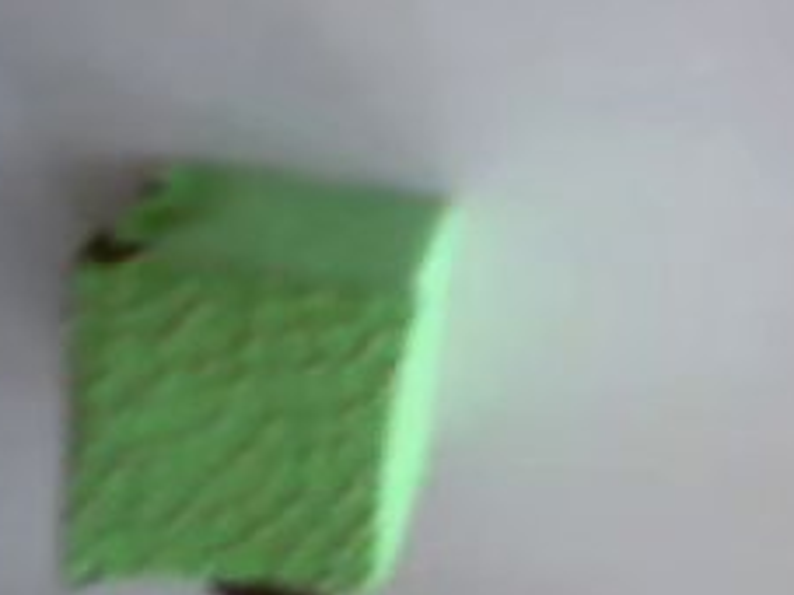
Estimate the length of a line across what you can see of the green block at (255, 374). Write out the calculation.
True size ~ 4.4 cm
Opposite edges: (244, 582), (267, 173)
Size in the image = sqrt((267 - 244)**2 + (582 - 173)**2) = 410 px
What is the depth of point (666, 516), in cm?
14.4
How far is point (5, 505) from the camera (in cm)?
15.4
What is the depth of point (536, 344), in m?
0.140
